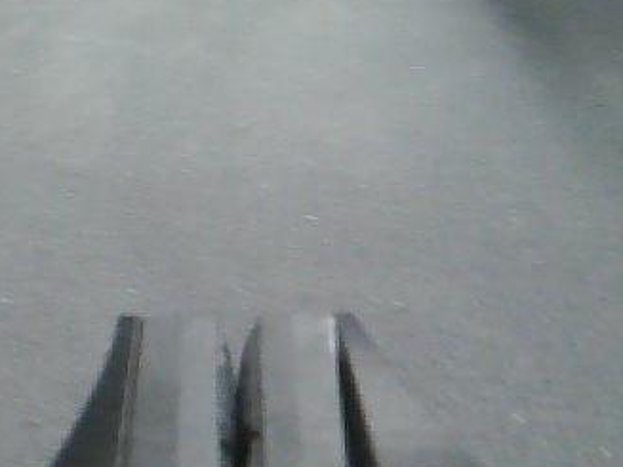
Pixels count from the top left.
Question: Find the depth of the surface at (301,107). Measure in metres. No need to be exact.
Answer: 0.50 m

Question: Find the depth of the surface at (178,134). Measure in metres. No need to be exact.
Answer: 0.47 m

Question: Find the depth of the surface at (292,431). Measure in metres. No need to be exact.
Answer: 0.09 m

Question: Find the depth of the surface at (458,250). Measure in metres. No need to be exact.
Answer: 0.41 m

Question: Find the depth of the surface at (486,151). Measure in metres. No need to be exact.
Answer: 0.48 m

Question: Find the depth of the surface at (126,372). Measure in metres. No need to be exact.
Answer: 0.10 m

